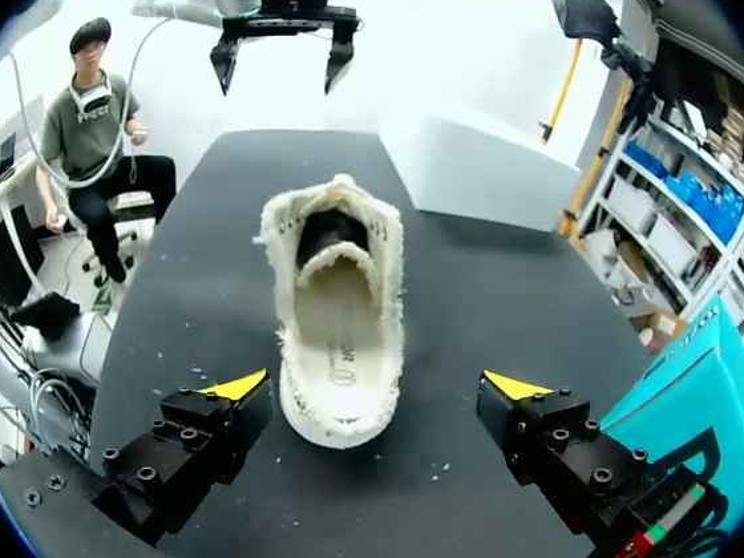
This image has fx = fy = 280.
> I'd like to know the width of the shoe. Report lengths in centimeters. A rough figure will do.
About 7 cm
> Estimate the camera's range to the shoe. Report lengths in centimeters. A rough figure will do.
About 19 cm
